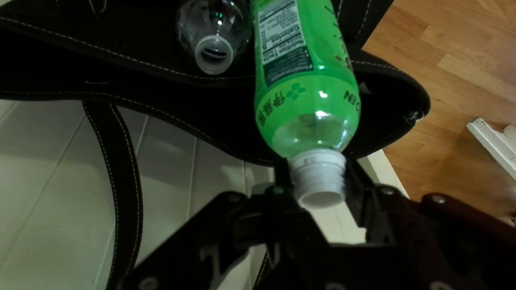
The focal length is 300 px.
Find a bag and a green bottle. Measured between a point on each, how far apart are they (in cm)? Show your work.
Bag: pixel (190, 94), depth ≈ 29.5 cm
Green bottle: pixel (307, 90), depth ≈ 15.5 cm
Difference in the image plane ≈ 9.7 cm
Depth difference = 29.5 - 15.5 = 14.0 cm
Distance = √(difference in the image plane² + depth difference²) = √(9.7² + 14.0²) = 17.0 cm
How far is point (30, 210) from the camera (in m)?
0.32
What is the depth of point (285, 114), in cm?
15.9
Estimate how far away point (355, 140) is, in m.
0.34
